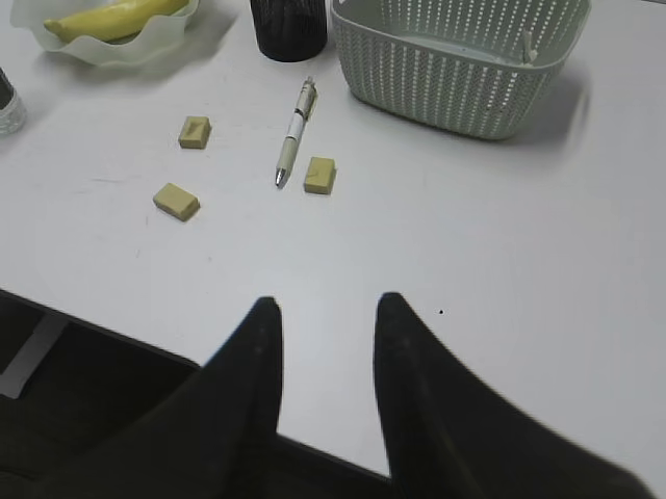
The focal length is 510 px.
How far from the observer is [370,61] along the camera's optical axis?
1.424 feet

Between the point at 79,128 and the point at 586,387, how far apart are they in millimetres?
472

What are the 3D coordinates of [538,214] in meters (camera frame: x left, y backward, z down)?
(-0.160, -0.404, -0.012)

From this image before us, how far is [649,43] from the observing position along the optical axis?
525 millimetres

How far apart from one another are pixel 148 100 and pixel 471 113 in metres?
0.309

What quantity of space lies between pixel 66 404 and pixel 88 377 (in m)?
0.062

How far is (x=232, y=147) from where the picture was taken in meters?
0.463

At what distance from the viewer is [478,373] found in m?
0.331

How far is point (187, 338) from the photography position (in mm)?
355

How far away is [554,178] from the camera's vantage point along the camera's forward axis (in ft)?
1.394

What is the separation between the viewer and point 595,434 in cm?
30.7

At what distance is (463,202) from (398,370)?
337 millimetres

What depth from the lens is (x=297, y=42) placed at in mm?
519

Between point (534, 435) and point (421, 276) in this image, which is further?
point (421, 276)

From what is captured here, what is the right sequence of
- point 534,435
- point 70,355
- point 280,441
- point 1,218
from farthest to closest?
1. point 70,355
2. point 1,218
3. point 280,441
4. point 534,435

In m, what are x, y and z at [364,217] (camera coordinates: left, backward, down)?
(-0.024, -0.409, -0.010)

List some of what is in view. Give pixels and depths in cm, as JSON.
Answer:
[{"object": "pen", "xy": [295, 130], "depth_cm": 46.5}]

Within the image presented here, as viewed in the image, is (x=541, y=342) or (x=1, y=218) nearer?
(x=541, y=342)
